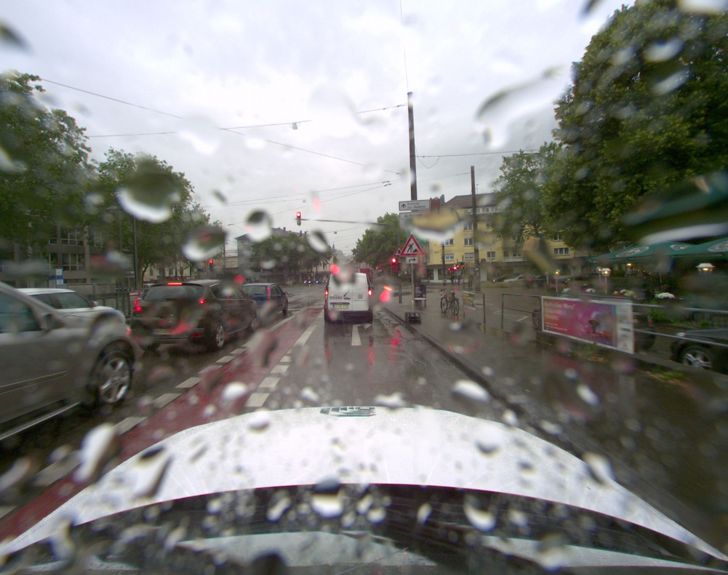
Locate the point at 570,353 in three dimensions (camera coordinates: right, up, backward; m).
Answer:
(3.81, -1.20, -6.54)

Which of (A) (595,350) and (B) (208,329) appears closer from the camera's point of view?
(A) (595,350)

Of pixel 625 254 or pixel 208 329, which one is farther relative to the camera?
pixel 625 254

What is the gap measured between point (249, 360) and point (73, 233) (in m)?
55.2

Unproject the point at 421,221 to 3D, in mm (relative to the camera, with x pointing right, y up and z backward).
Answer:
(3176, 3672, -19092)

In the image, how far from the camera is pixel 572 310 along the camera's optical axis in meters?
7.03

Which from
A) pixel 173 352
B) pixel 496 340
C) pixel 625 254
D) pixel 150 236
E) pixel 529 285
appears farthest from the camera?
pixel 150 236

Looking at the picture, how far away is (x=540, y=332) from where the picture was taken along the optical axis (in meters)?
7.88

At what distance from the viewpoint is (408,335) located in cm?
910

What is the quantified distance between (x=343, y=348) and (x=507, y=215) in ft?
128

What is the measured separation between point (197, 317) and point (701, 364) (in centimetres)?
948

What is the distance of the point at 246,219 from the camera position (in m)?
22.6

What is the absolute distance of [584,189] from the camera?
21.1 metres

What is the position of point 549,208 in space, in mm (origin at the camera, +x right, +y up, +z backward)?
(13160, 5590, -24850)

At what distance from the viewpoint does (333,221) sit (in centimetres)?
2225

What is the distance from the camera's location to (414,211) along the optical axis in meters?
19.1

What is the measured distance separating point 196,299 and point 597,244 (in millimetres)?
24505

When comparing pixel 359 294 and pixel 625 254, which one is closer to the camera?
pixel 359 294

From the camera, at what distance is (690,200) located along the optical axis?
707 inches

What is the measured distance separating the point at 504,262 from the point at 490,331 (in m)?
57.8

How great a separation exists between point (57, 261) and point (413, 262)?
199 ft

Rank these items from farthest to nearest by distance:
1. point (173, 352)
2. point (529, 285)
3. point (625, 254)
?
point (529, 285)
point (625, 254)
point (173, 352)

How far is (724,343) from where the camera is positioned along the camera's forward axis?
14.4 ft
